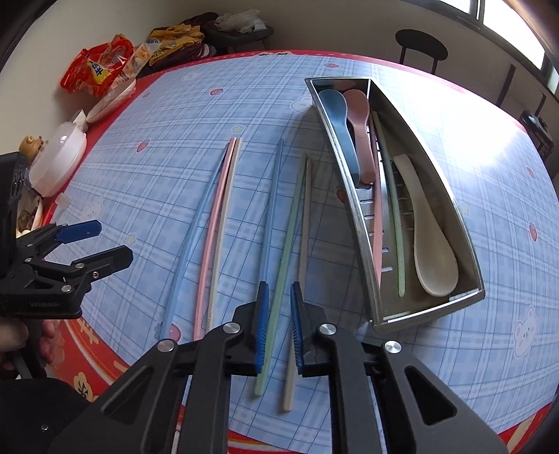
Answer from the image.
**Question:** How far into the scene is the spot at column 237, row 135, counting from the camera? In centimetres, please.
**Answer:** Around 24.7 cm.

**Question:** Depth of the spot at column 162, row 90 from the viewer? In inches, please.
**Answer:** The camera is 14.9 in from the spot at column 162, row 90.

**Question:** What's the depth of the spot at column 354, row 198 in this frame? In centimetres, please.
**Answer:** I'd estimate 14.2 cm.

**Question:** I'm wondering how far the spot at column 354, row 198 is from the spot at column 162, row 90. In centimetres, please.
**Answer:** approx 51.9 cm

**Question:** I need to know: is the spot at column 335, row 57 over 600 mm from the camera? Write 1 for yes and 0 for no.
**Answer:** 0

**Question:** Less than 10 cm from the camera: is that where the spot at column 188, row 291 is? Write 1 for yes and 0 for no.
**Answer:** 0

